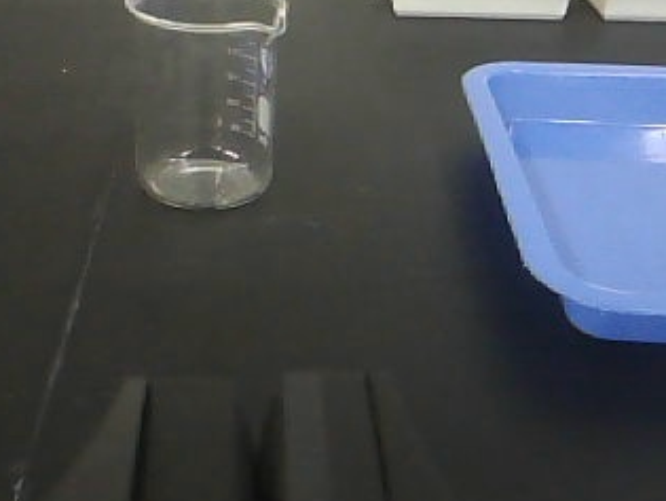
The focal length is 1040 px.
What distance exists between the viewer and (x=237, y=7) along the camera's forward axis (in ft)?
1.664

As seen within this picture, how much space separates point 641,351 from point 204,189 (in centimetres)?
20.9

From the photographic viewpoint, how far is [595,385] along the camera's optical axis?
1.352 feet

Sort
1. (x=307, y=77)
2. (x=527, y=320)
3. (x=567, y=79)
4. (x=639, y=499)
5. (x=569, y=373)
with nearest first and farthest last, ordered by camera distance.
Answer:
(x=639, y=499), (x=569, y=373), (x=527, y=320), (x=567, y=79), (x=307, y=77)

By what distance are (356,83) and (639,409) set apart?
327 mm

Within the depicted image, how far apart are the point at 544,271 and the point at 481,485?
3.85 inches

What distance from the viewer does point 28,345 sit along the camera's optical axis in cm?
40.9

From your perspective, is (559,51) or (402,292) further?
(559,51)

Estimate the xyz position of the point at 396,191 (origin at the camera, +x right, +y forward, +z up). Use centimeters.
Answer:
(3.3, 54.0, 3.1)

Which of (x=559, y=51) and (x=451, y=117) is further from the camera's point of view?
(x=559, y=51)

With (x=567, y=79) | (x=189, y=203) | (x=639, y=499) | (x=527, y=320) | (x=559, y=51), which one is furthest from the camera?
(x=559, y=51)

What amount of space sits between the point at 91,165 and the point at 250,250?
0.394ft

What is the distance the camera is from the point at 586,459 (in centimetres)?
37.8

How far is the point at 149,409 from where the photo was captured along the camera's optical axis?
106 millimetres

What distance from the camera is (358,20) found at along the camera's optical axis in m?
0.774

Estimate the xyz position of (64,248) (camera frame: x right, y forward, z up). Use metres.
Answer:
(-0.123, 0.472, 0.001)

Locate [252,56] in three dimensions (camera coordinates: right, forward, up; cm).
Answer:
(-3.6, 47.3, 8.9)

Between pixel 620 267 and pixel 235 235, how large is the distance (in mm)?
176

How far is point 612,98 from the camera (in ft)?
2.031

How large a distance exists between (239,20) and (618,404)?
24.9 centimetres

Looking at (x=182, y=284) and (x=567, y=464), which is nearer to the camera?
(x=567, y=464)

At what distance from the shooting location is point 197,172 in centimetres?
49.6

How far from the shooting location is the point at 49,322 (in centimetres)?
42.3
